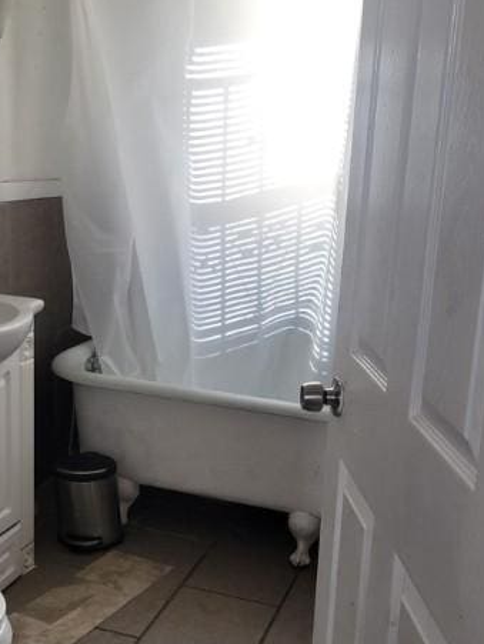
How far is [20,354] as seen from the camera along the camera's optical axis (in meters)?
2.31

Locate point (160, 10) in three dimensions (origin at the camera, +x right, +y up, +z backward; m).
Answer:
(-0.27, 1.04, -2.58)

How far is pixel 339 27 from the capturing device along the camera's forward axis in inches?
95.5

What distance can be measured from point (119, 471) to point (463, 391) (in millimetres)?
2089

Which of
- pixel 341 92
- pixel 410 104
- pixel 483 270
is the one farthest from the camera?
pixel 341 92

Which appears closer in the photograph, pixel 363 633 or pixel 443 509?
pixel 443 509

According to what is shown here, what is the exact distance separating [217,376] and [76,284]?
0.63 metres

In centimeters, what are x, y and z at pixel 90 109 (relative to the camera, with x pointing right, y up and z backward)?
(-54, 75, -269)

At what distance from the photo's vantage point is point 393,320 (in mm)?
1057

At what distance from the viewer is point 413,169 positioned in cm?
100

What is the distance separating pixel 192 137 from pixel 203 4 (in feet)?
1.38

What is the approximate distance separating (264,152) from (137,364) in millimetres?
905

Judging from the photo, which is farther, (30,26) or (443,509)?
(30,26)

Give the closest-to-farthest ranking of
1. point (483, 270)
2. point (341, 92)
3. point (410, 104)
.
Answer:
point (483, 270), point (410, 104), point (341, 92)

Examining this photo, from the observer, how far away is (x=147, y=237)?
2702mm

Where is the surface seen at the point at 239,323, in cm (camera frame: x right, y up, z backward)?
(-1, -1, -271)

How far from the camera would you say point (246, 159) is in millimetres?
2556

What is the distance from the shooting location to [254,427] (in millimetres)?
2522

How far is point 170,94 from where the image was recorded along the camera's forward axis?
8.54 ft

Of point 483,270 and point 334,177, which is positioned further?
point 334,177

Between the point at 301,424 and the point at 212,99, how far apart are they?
1.12 metres

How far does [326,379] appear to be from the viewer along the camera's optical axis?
2632 millimetres

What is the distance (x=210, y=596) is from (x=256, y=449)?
0.50 meters
